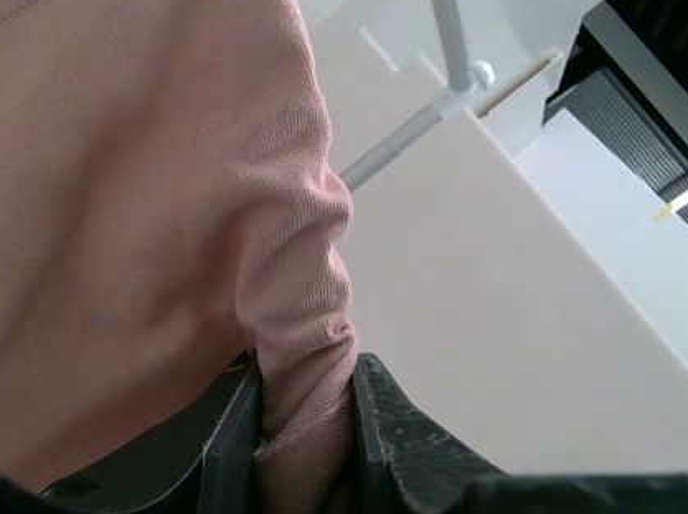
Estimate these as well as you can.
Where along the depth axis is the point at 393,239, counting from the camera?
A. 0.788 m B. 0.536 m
A
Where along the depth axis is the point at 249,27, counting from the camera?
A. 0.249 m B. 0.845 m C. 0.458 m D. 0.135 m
D
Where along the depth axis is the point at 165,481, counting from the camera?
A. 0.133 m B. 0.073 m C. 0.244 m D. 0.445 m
B
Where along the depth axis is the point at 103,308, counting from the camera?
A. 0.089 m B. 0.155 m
B
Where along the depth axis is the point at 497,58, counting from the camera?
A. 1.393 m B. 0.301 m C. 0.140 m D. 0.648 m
A
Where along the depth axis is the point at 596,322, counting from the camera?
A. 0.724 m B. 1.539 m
A
